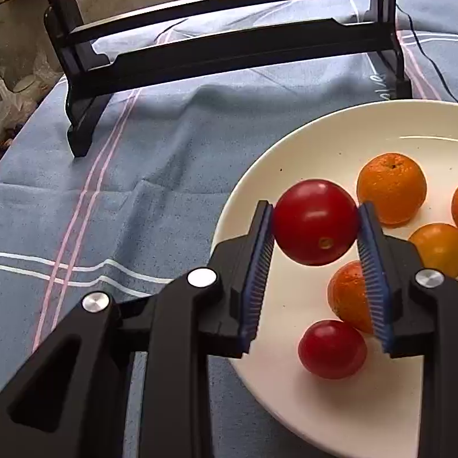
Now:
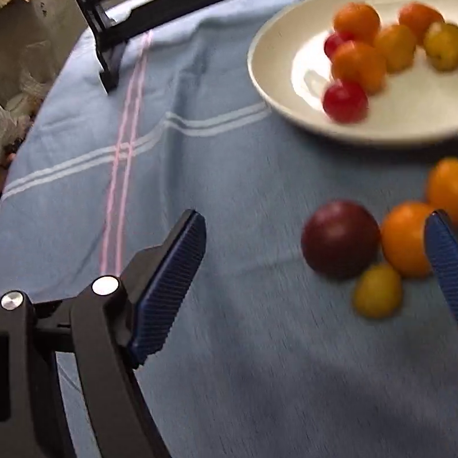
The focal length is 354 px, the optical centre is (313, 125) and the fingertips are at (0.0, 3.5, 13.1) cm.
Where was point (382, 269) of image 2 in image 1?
out of view
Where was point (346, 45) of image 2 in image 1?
[353, 260]
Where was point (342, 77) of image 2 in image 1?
[338, 309]
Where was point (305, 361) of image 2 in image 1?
out of view
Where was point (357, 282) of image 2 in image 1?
out of view
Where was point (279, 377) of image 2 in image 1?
out of view
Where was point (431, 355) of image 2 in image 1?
out of view
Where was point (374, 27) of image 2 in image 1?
[414, 200]
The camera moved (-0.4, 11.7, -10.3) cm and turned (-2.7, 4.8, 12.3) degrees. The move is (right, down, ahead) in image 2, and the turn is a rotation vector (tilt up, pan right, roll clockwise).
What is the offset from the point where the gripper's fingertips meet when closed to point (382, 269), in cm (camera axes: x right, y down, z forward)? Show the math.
Match in image 1: out of view, so can't triangulate
Depth by eye ~ 15.8 cm
Right of the camera ~ 3.3 cm
Down from the camera ~ 7.0 cm
Offset = (right, down, depth) - fingertips = (3.3, 7.0, 15.8) - (0.0, 3.5, 13.1) = (3.3, 3.5, 2.7) cm
Between the fingers? no
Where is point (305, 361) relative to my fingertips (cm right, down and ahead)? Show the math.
Match in image 1: out of view, so can't triangulate
Depth by eye ~ 14.6 cm
Right of the camera ~ -0.4 cm
Down from the camera ~ 11.6 cm
Offset = (right, down, depth) - fingertips = (-0.4, 11.6, 14.6) - (0.0, 3.5, 13.1) = (-0.4, 8.1, 1.5) cm
Between the fingers? no
